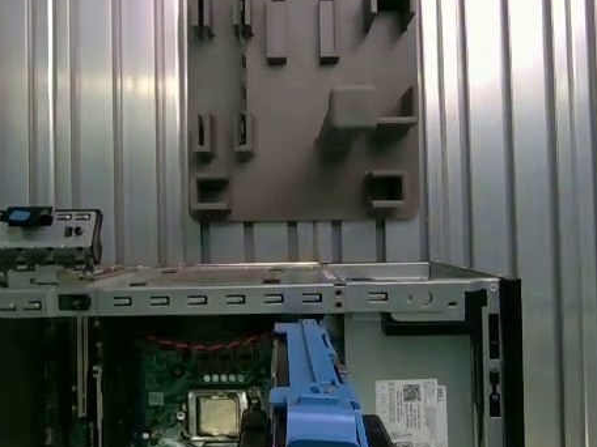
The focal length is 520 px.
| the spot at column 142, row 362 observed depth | 44.9 centimeters |
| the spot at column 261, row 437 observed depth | 13.3 centimeters |
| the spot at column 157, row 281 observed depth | 32.3 centimeters |
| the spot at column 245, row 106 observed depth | 45.5 centimeters |
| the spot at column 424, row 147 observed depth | 47.6 centimeters |
